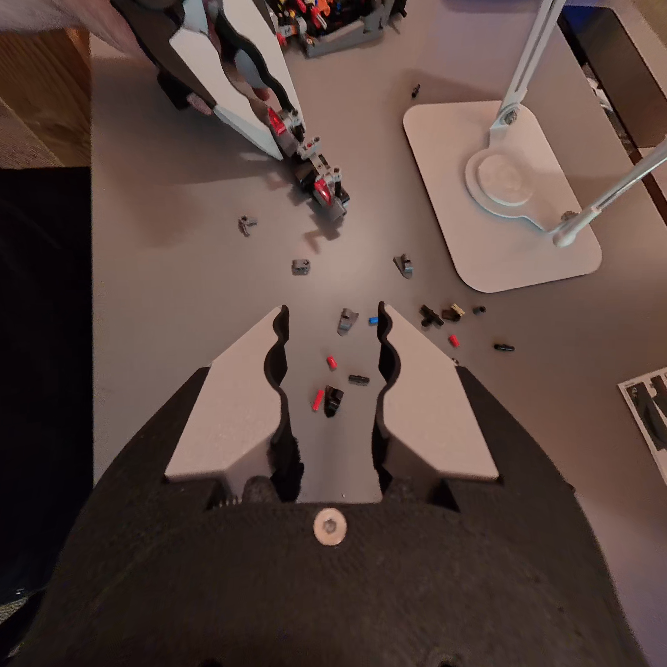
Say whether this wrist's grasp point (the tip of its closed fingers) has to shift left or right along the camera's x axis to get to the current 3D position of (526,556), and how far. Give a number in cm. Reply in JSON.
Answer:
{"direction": "right", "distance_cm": 3.3}

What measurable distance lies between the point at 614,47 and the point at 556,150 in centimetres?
24.5

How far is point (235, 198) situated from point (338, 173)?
10.0cm

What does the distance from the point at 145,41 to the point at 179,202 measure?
0.099 metres

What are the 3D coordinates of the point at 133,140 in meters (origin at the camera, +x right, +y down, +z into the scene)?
(-0.182, -0.175, 0.255)

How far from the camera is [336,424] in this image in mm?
216

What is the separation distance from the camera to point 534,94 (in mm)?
345

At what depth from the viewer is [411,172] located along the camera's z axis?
289 millimetres

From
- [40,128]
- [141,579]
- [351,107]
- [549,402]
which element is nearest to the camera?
[141,579]

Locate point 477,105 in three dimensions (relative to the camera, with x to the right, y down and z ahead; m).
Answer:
(0.165, -0.262, 0.321)

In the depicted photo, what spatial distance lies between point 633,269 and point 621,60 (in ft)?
1.095

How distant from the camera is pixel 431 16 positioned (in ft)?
1.174

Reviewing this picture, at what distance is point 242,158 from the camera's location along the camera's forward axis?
0.873 feet

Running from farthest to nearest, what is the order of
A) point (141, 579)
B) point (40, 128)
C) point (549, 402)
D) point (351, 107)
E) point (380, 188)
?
point (40, 128)
point (351, 107)
point (380, 188)
point (549, 402)
point (141, 579)

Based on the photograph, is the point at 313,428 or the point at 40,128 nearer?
the point at 313,428

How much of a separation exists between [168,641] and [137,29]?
0.298m

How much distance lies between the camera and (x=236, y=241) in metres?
0.244

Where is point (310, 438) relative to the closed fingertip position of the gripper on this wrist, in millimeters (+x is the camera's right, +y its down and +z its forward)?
(-18, 94, 58)

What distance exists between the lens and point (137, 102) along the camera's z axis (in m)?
0.266

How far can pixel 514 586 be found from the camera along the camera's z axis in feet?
0.141

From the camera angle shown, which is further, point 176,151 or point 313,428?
point 176,151

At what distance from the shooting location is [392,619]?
40 millimetres

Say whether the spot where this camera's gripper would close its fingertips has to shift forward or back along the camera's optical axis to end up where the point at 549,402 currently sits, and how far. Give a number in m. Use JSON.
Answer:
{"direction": "forward", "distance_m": 0.091}

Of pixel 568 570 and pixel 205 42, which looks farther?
pixel 205 42

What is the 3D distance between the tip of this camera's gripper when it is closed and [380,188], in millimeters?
188

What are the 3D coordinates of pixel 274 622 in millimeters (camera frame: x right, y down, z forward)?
(-8, 41, 39)

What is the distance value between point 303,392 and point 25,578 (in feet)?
0.992
